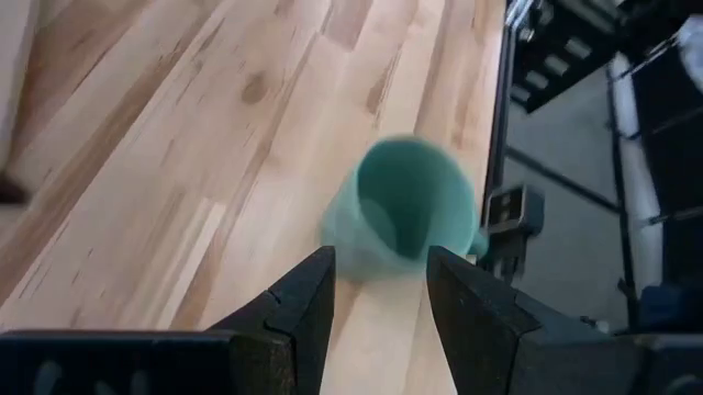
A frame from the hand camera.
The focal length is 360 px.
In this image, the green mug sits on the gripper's right.
